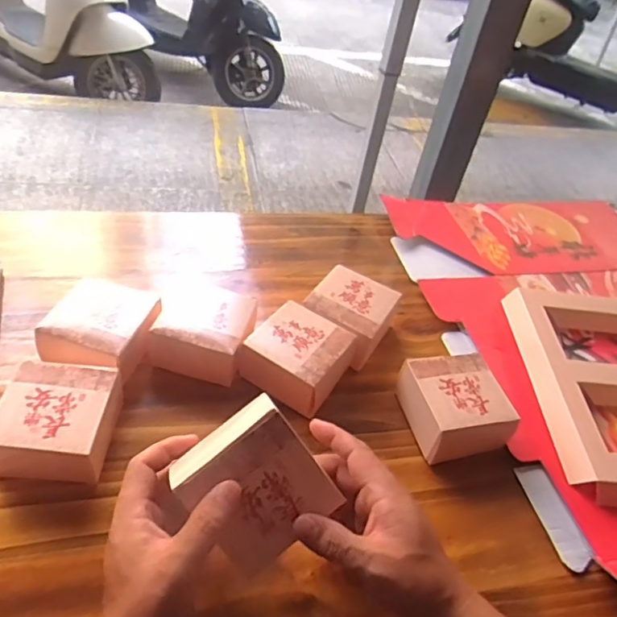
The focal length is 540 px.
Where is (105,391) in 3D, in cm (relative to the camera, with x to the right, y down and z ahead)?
(-17.6, 7.2, 46.3)

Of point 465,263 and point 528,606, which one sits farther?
point 465,263

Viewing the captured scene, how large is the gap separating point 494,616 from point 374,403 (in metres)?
0.248

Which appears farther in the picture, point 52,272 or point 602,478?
point 52,272

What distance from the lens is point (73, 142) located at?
2.386 metres

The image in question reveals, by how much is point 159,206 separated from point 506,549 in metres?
1.924

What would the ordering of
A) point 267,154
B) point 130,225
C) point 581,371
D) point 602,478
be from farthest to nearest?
point 267,154
point 130,225
point 581,371
point 602,478

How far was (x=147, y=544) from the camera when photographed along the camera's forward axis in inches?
13.20

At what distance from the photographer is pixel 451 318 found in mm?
663

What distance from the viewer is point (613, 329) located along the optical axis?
69.5 centimetres

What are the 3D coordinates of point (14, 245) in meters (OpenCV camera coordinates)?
(-0.362, -0.078, 0.660)

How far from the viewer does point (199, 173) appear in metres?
2.336

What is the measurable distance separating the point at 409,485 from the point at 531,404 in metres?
0.186

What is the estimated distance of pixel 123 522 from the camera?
0.347 metres

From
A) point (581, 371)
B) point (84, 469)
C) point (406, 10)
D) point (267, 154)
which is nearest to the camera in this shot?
point (84, 469)

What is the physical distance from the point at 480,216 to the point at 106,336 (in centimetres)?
61.3

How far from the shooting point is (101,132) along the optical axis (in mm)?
2503

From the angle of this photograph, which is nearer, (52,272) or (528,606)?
(528,606)

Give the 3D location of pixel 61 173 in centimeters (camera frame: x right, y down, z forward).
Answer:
(-101.2, -55.3, 219.7)

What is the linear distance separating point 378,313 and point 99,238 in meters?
0.381

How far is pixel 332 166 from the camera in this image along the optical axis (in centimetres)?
262.2

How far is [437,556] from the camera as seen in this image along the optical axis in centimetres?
36.1

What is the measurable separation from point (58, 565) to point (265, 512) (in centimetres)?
18.1
